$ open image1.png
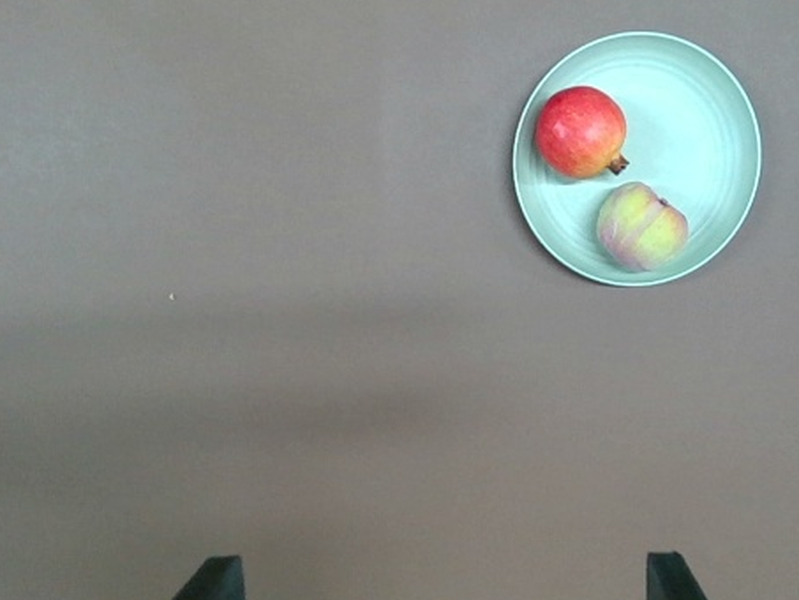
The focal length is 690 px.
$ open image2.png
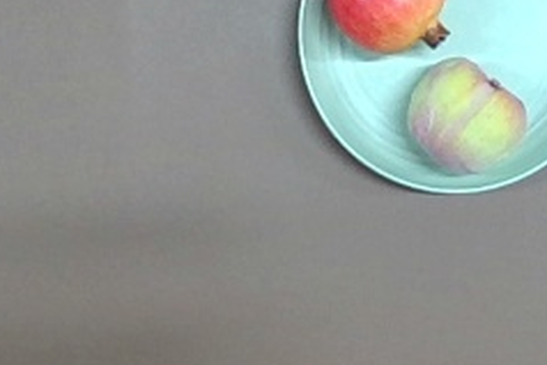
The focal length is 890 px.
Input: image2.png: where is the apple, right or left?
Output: Right.
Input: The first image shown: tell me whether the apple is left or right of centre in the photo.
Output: Right.
